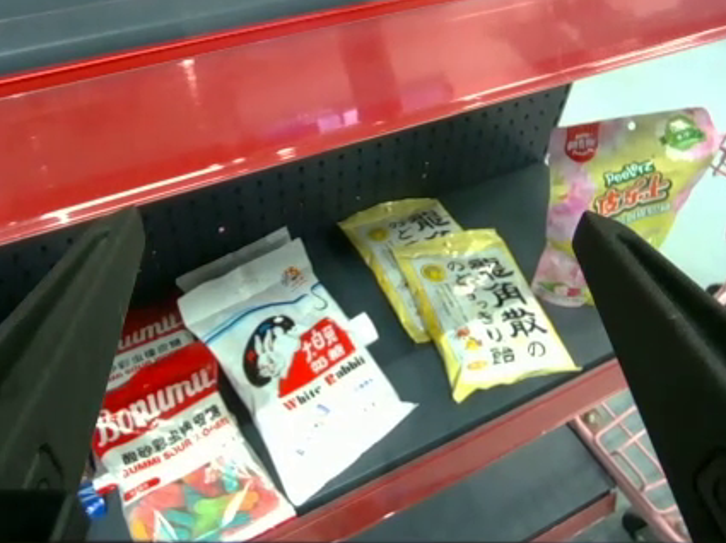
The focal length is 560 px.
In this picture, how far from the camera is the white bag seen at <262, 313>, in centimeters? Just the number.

54.5

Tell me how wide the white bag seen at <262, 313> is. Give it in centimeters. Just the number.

12.4

